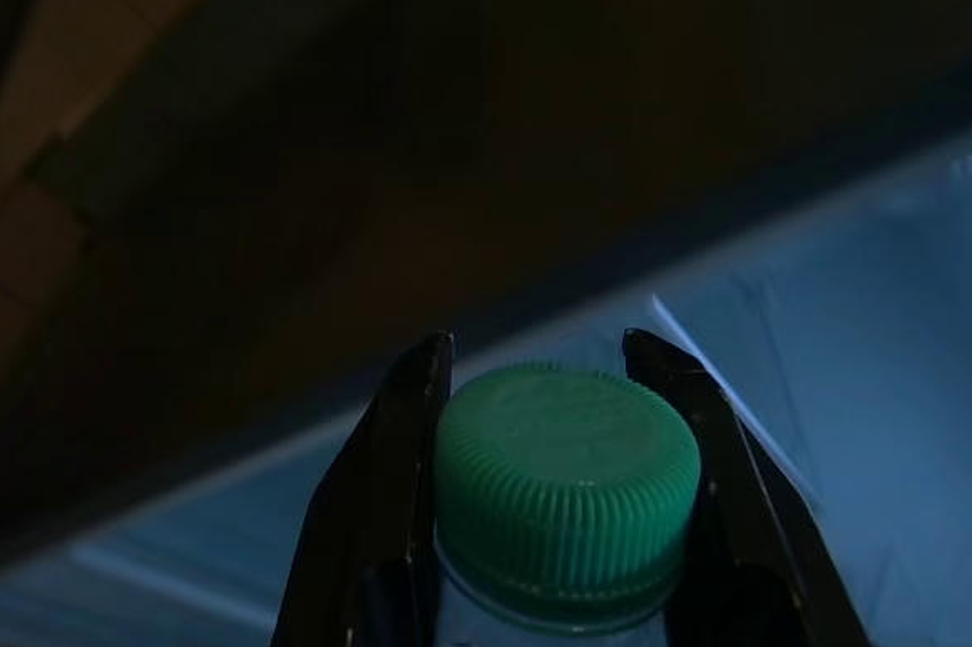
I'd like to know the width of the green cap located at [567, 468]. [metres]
0.025 metres
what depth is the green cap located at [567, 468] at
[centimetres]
6.4 centimetres
